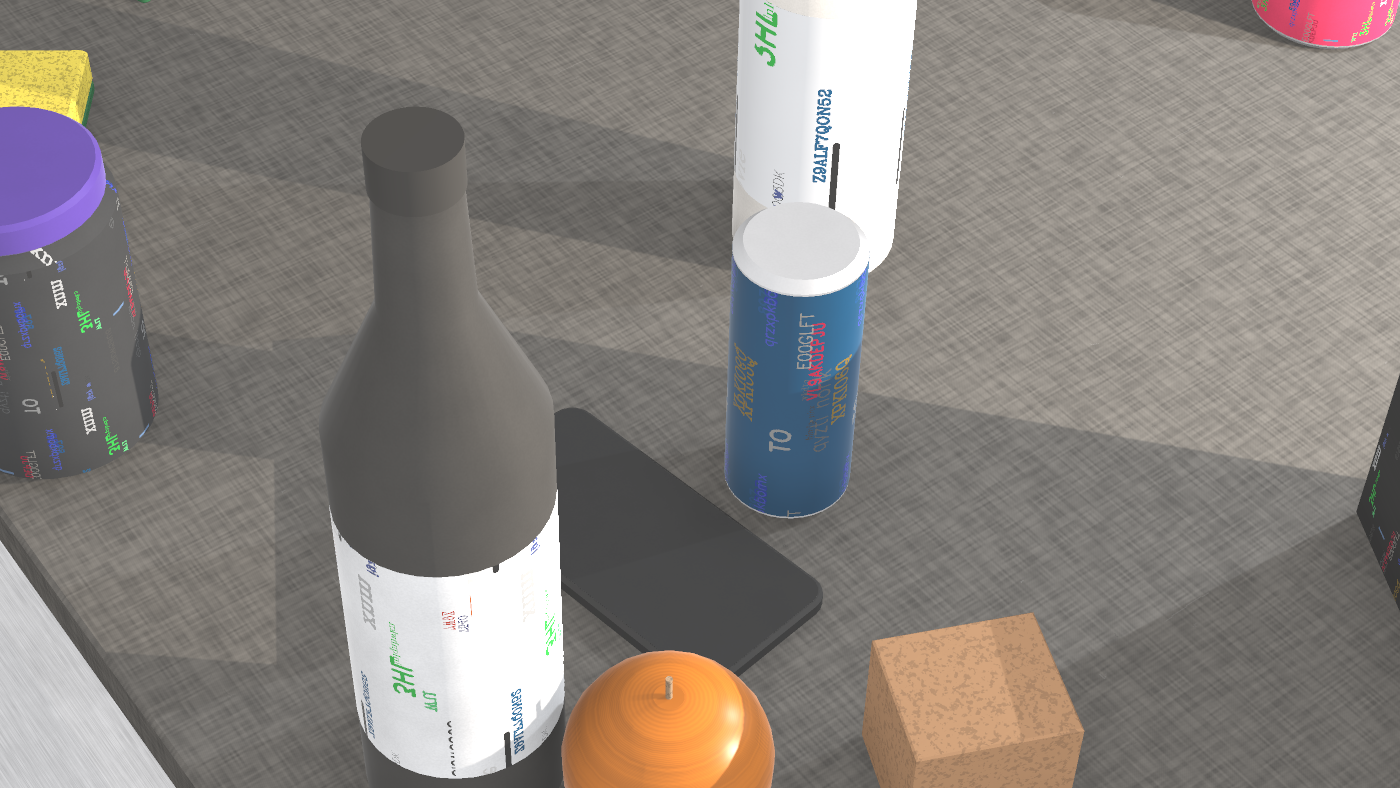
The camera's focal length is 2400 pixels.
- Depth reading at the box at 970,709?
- That's 85.6 centimetres.
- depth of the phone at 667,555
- Roughly 97.1 centimetres from the viewpoint.
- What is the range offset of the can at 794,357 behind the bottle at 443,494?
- It's 17.7 centimetres farther away.
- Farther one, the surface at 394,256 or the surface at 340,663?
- The surface at 340,663 is further.
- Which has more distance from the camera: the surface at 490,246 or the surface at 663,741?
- The surface at 490,246.
